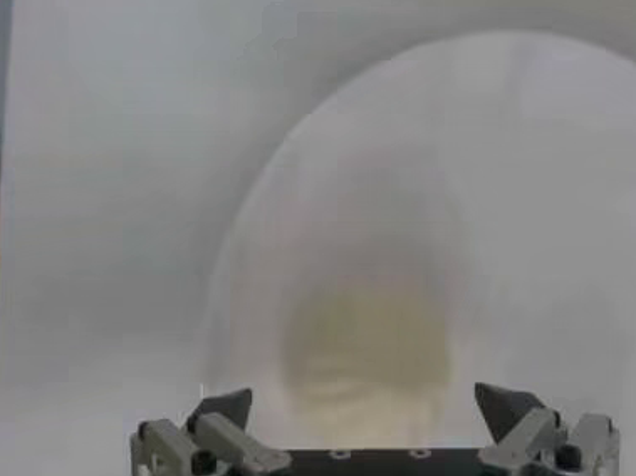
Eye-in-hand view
**How far is the point at [123, 419] to the point at [56, 225], in cm? Answer in a sentence.**
Between the point at [123, 419] and the point at [56, 225], the distance is 9.4 cm.

**is the point at [160, 257] closer than 40 cm to the camera**
yes

**What is the distance between the camera and the point at [321, 329], in cm? Answer in a sentence.**
Looking through the camera, the point at [321, 329] is about 26.3 cm away.

**What's the camera's distance to the point at [606, 324], in cm? Answer in a sentence.**
Seen from the camera, the point at [606, 324] lies at a depth of 29.2 cm.

**At what distance from the camera does the point at [299, 260] appear, in cm? Tell me briefly.**
The depth of the point at [299, 260] is 26.0 cm.

**Now find how far the point at [160, 257] is from the point at [606, 324]. Answer in cm. Answer in a sentence.**
In the real scene, the point at [606, 324] and the point at [160, 257] are separated by 23.6 cm, point to point.

